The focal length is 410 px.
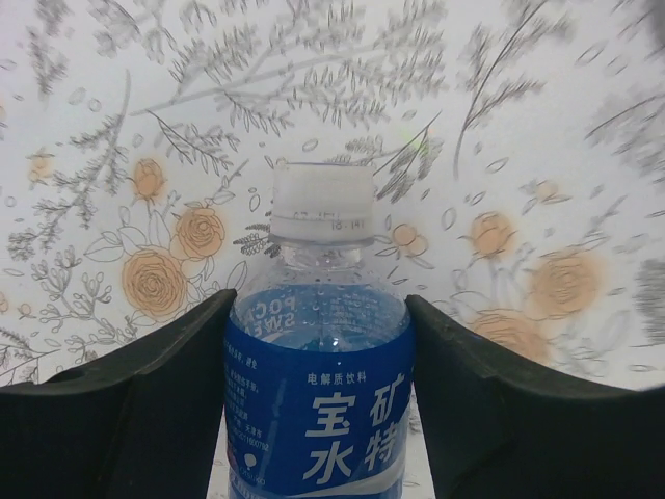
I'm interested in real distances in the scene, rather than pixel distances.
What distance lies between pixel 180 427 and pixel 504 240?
15.3cm

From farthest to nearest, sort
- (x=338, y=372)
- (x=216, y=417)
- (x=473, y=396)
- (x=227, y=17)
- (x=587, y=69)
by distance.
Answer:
(x=227, y=17) > (x=587, y=69) > (x=216, y=417) > (x=338, y=372) > (x=473, y=396)

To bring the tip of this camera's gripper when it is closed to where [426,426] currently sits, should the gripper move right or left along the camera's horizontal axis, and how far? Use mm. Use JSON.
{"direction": "right", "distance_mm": 32}

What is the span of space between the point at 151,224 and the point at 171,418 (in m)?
0.150

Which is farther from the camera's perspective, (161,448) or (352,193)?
(352,193)

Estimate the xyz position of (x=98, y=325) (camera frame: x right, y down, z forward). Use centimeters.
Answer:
(-13.1, 4.2, 23.4)

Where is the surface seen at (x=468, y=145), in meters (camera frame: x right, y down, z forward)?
(0.064, -0.048, 0.180)

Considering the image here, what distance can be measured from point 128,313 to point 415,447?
17.2 centimetres

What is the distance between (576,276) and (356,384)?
13.1cm

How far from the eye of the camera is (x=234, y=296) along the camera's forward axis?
14.8cm

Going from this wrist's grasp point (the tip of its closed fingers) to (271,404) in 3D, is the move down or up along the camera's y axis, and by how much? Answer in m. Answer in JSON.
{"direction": "down", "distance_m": 0.021}

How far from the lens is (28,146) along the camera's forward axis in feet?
0.733

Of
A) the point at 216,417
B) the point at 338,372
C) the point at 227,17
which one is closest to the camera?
the point at 338,372

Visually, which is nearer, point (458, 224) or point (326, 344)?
point (326, 344)

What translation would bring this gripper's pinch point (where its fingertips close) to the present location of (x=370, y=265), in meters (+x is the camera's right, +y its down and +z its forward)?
(0.024, -0.012, 0.048)

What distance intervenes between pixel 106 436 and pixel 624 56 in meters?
0.215

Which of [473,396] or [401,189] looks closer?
[473,396]

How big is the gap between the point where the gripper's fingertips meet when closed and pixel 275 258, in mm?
63

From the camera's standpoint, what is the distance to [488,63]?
173 mm

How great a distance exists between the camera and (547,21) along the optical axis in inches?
6.55

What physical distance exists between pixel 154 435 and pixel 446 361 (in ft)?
0.221

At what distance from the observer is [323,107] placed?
7.46 inches

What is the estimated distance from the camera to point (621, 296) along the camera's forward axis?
17.8cm

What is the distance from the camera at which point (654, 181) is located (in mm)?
168

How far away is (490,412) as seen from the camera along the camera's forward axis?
0.073 metres

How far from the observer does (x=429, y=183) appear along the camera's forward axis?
186mm

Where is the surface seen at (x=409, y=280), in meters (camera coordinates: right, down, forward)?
(0.041, 0.013, 0.195)
